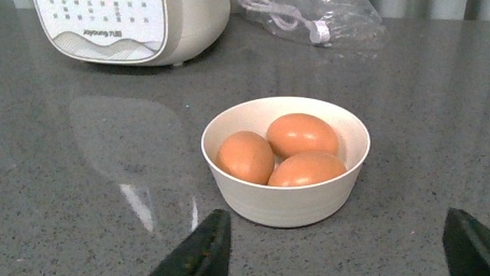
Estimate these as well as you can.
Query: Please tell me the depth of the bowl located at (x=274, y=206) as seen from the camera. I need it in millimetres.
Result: 268mm
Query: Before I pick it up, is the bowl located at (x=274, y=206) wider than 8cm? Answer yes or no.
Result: Yes
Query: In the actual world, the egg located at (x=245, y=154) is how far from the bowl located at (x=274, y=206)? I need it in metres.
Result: 0.046m
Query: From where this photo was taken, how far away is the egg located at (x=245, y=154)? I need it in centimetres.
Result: 29.6cm
